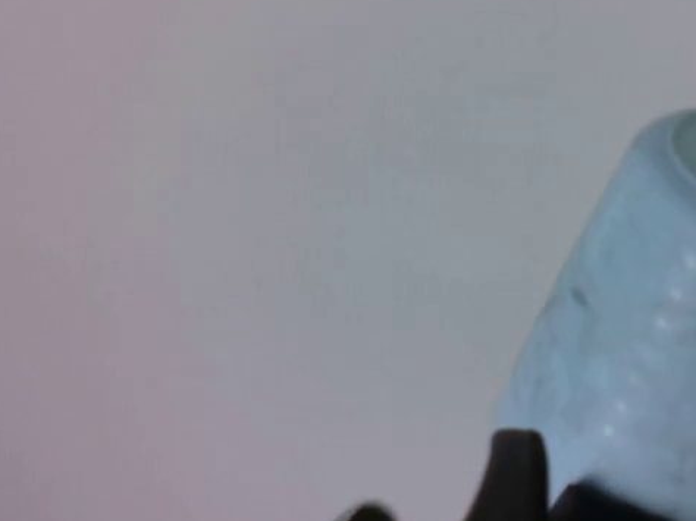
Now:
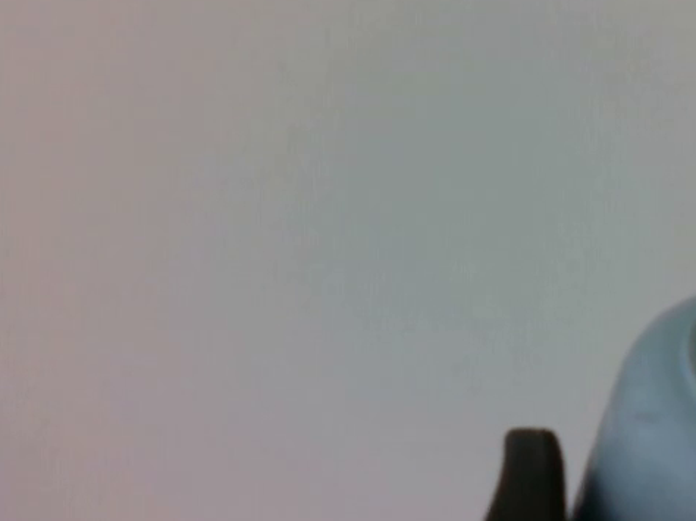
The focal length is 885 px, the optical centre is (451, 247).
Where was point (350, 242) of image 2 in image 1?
[406, 42]
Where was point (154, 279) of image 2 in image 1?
[193, 56]
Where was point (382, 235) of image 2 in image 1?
[442, 38]
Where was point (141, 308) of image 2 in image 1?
[176, 86]
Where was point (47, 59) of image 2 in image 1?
out of view
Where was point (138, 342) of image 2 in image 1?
[170, 122]
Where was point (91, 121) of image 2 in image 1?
out of view
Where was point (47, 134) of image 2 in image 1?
out of view
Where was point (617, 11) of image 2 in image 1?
out of view
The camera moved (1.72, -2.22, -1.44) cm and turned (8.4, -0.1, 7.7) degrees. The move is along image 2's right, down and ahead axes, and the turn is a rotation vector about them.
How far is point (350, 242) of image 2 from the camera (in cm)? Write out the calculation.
Match in image 1: (406, 42)
Lens distortion: small
Corrected for the turn = (406, 42) rotated by (-8.4, 0.1, -7.7) degrees = (391, 182)
Shift in y = 182 − 242 = -60 px
Pixels from centre = 182 − 247 = -65 px
Depth = (focal length × move down − pixels from centre × move ahead) / shift = (885 × (-2.22) − (-65) × (-1.44)) / (-60) = (-1964.7 − 93.6) / (-60) = -2058.3 / (-60) = 34.3 cm
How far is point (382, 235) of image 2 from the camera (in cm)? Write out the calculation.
Match in image 1: (442, 38)
Lens distortion: small
Corrected for the turn = (442, 38) rotated by (-8.4, 0.1, -7.7) degrees = (425, 174)
Shift in y = 174 − 235 = -61 px
Pixels from centre = 174 − 247 = -73 px
Depth = (focal length × move down − pixels from centre × move ahead) / shift = (885 × (-2.22) − (-73) × (-1.44)) / (-61) = (-1964.7 − 105.12) / (-61) = -2069.82 / (-61) = 33.9 cm
